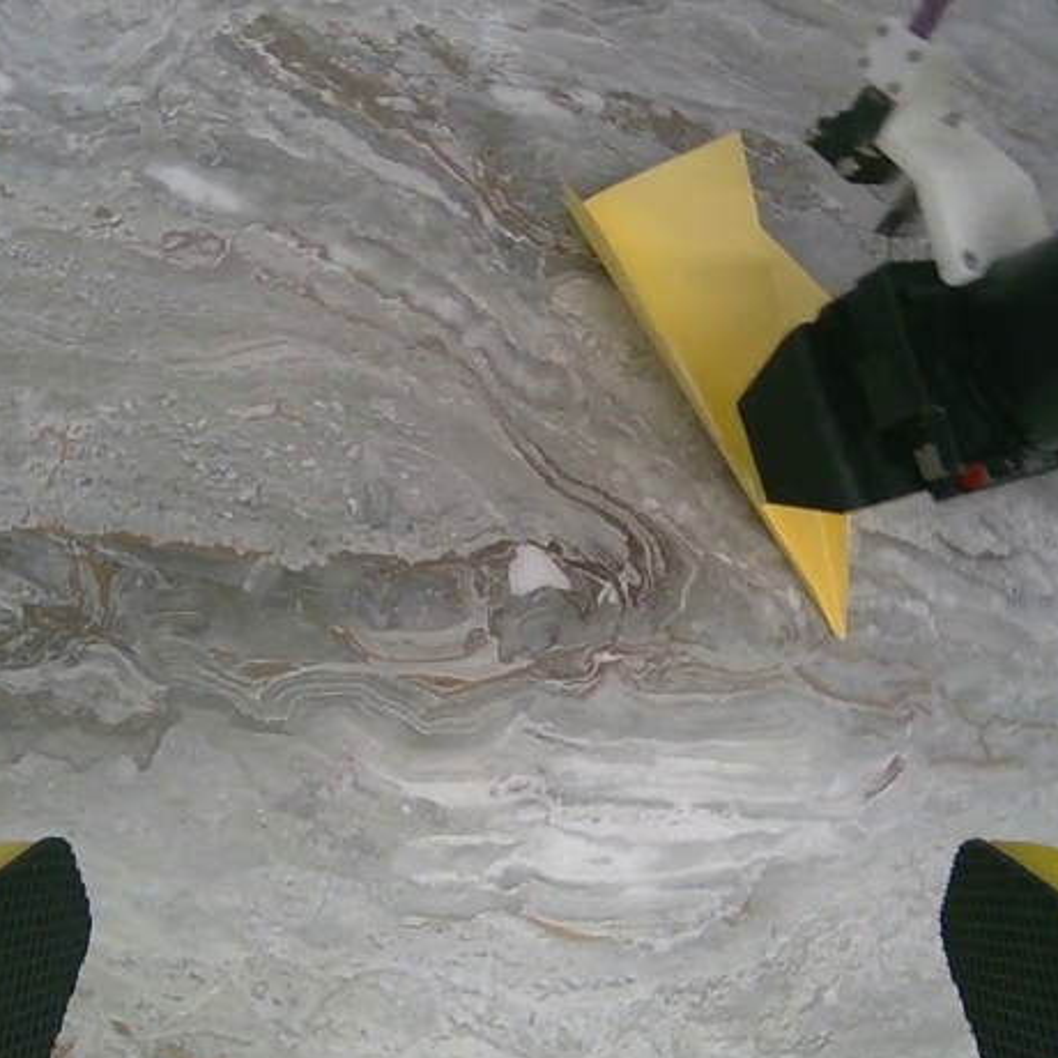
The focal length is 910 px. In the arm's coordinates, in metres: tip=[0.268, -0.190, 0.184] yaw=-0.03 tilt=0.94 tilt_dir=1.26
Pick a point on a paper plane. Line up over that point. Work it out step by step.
Paper plane: pixel (702, 258)
Where the gripper would land: (286, 943)
Offset right in the picture ≈ 0.132 m
Offset up in the picture ≈ 0.251 m
Picture right, in the arm's axes = (cos(yaw), sin(yaw)) = (cos(-0.03), sin(-0.03)) = (1.000, -0.030)
Picture up, in the arm's axes = (-sin(yaw), cos(yaw)) = (0.030, 1.000)
Move = offset right · picture right + offset up · picture up = 0.132 · (1.000, -0.030) + 0.251 · (0.030, 1.000) = (0.140, 0.247) m
Target = tip + move = (0.268, -0.190) + (0.140, 0.247) = (0.408, 0.057) m
Distance to move = √(0.140² + 0.247²) = 0.284 m
Lined up before moving (within 0.02 m)? 0.284 ≥ 0.02, so no
